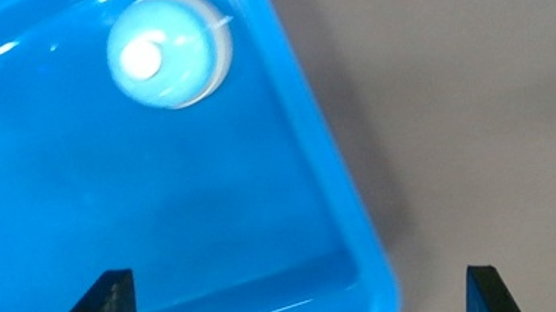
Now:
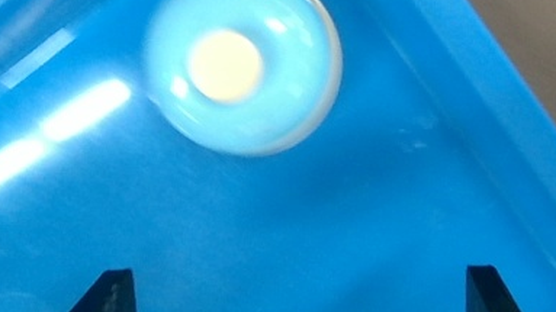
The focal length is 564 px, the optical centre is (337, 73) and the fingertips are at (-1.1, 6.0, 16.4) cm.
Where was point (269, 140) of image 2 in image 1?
[170, 100]
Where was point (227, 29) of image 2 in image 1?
[146, 38]
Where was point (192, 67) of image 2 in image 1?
[123, 57]
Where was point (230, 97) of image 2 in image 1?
[143, 77]
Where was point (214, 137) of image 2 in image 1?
[137, 95]
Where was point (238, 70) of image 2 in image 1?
[147, 63]
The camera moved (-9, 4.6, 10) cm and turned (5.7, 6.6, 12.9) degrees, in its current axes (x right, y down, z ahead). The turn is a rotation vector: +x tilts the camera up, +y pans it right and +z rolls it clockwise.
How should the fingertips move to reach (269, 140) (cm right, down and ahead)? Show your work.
In image 1: (170, 100)
Lens distortion: small
Corrected for the turn = (170, 100) rotated by (-5.7, -6.6, -12.9) degrees = (112, 205)
Shift in x = 112 - 269 = -157 px
Pixels from centre = 112 - 337 = -225 px
Depth = (focal length · move right - pixels from centre · move ahead) / shift = (564 · (-9) - (-225) · 10) / (-157) = (-5076 - (-2250)) / (-157) = -2826 / (-157) = 18.0 cm
Right of the camera = (x - centre x) · depth / focal length = (269 - 337) · 18.0 / 564 = -2.2 cm
Down from the camera = (y - centre y) · depth / focal length = (140 - 73) · 18.0 / 564 = 2.1 cm
From the fingertips = (right, down, depth) - fingertips = (-2.2, 2.1, 18.0) - (-1.1, 6.0, 16.4) = (-1.1, -3.9, 1.6) cm
Between the fingers? no
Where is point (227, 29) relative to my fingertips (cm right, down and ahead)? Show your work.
In image 1: (146, 38)
Lens distortion: small
Corrected for the turn = (146, 38) rotated by (-5.7, -6.6, -12.9) degrees = (73, 147)
Shift in x = 73 - 227 = -154 px
Pixels from centre = 73 - 337 = -264 px
Depth = (focal length · move right - pixels from centre · move ahead) / shift = (564 · (-9) - (-264) · 10) / (-154) = (-5076 - (-2640)) / (-154) = -2436 / (-154) = 15.8 cm
Right of the camera = (x - centre x) · depth / focal length = (227 - 337) · 15.8 / 564 = -3.1 cm
Down from the camera = (y - centre y) · depth / focal length = (29 - 73) · 15.8 / 564 = -1.2 cm
From the fingertips = (right, down, depth) - fingertips = (-3.1, -1.2, 15.8) - (-1.1, 6.0, 16.4) = (-2.0, -7.2, -0.6) cm
Between the fingers? no
